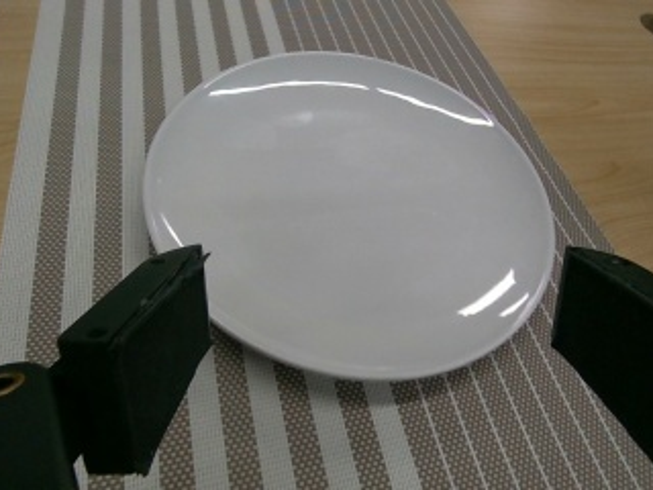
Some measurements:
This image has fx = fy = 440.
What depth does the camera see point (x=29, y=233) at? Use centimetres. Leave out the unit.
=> 19.6
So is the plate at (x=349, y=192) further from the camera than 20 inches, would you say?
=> No.
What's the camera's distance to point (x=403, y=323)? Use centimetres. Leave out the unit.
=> 19.1
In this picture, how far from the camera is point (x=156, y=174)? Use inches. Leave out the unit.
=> 8.0
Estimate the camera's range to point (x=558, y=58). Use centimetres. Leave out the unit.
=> 34.7
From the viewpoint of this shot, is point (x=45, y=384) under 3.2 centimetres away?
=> No.
